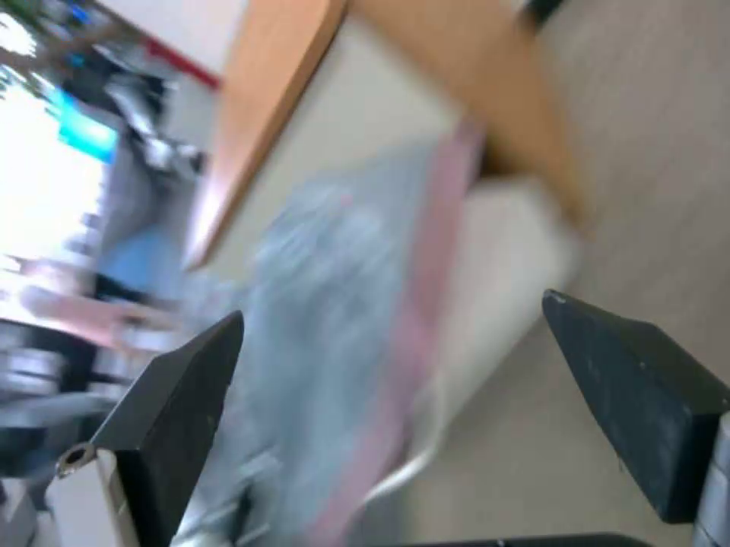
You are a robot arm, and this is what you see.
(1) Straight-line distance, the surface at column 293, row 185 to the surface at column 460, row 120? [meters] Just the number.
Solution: 0.200
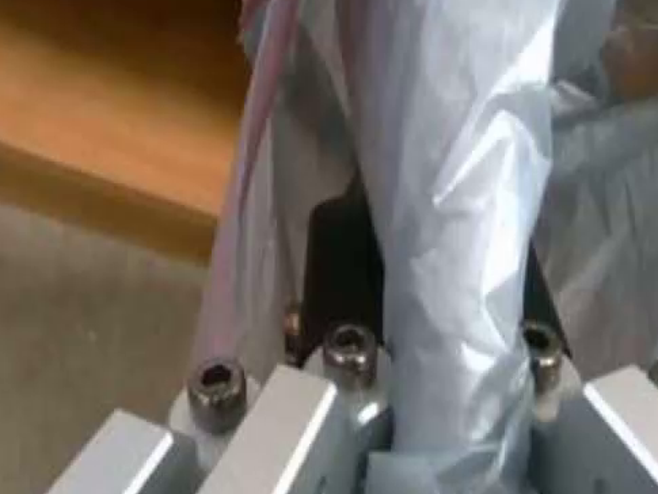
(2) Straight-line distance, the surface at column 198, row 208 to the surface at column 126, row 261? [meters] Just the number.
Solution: 0.076
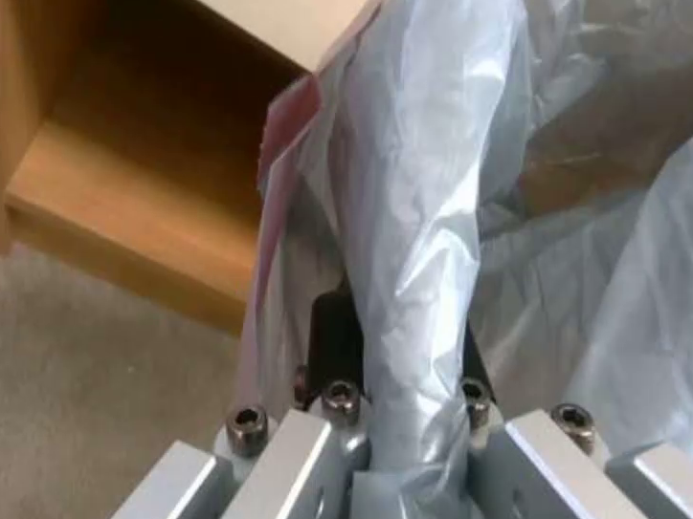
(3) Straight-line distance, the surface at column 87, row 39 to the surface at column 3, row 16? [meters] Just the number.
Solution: 0.200
